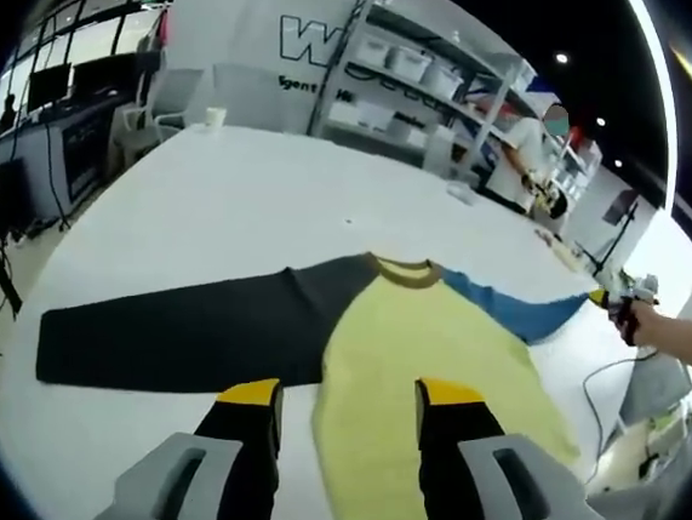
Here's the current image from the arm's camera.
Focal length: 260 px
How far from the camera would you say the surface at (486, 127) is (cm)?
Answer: About 198.0 cm from the camera.
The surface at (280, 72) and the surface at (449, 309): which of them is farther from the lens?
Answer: The surface at (280, 72), I'd say.
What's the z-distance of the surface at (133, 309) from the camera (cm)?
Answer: About 19.2 cm from the camera.
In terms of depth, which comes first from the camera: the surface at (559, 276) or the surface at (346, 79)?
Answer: I'd say the surface at (559, 276).
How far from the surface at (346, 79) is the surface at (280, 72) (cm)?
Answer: About 63.8 cm, straight-line.
